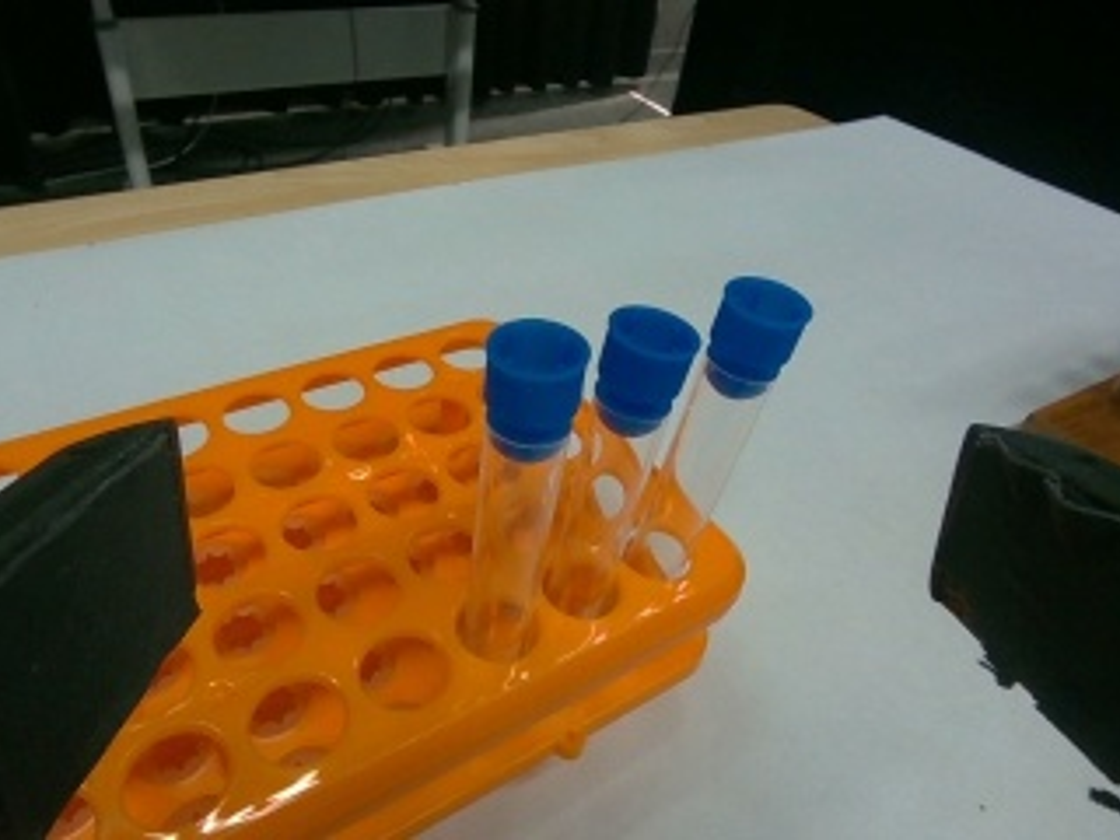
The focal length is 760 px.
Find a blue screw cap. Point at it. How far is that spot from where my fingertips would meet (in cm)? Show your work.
Where the fingertips would meet: at (555, 471), depth ≈ 11.4 cm
Blue screw cap: at (652, 341), depth ≈ 13.2 cm
Forward = object depth - fingertip depth = 13.2 - 11.4 = 1.8 cm
Right of the fingertips ≈ 1.9 cm
Down from the fingertips ≈ -2.1 cm
Straight-line distance = sqrt(forward^2 + right^2 + down^2) = sqrt(1.8^2 + 1.9^2 + (-2.1)^2) = 3.4 cm
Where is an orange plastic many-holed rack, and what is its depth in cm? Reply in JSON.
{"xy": [323, 726], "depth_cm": 14.6}
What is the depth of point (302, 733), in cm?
14.5
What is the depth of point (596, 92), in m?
2.568
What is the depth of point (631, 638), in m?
0.169
